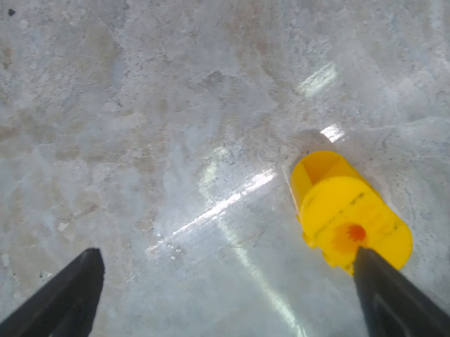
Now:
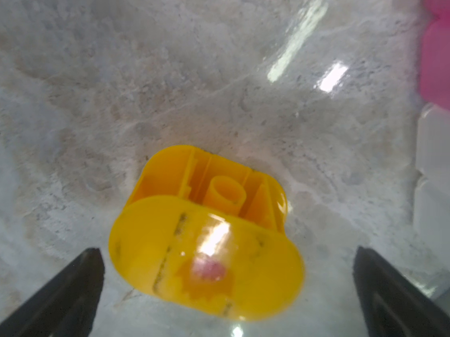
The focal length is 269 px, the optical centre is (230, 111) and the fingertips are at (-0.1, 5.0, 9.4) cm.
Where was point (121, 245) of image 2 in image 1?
[314, 198]
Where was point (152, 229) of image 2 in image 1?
[338, 195]
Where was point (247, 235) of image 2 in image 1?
[390, 220]
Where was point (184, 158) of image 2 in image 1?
[334, 161]
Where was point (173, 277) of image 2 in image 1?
[332, 230]
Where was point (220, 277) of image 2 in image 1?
[360, 241]
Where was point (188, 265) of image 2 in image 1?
[346, 226]
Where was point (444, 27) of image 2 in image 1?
out of view
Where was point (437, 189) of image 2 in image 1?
out of view
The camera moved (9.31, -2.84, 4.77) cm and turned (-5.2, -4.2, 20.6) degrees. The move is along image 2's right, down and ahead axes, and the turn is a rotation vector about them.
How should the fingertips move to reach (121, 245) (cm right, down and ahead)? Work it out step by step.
Match in image 1: (314, 198)
Lens distortion: small
Without the rotation = (314, 198) rotated by (5.2, 4.2, -20.6) degrees = (355, 136)
Shift in x = 355 − 121 = 234 px
Pixels from centre = 355 − 230 = 125 px
Depth = (focal length × move right − pixels from centre × move ahead) / shift = (269 × 9.31 − 125 × 4.77) / 234 = (2504.39 − 596.25) / 234 = 1908.14 / 234 = 8.2 cm
Right of the camera ≈ -3.3 cm
Down from the camera ≈ 3.8 cm
Offset = (right, down, depth) − fingertips = (-3.3, 3.8, 8.2) − (-0.1, 5.0, 9.4) = (-3.2, -1.2, -1.2) cm
Between the fingers? maybe
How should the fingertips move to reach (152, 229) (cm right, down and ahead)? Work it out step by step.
Match in image 1: (338, 195)
Lens distortion: small
Without the rotation = (338, 195) rotated by (5.2, 4.2, -20.6) degrees = (378, 125)
Shift in x = 378 − 152 = 226 px
Pixels from centre = 378 − 230 = 148 px
Depth = (focal length × move right − pixels from centre × move ahead) / shift = (269 × 9.31 − 148 × 4.77) / 226 = (2504.39 − 705.96) / 226 = 1798.43 / 226 = 8.0 cm
Right of the camera ≈ -2.3 cm
Down from the camera ≈ 3.3 cm
Offset = (right, down, depth) − fingertips = (-2.3, 3.3, 8.0) − (-0.1, 5.0, 9.4) = (-2.2, -1.7, -1.4) cm
Between the fingers? no
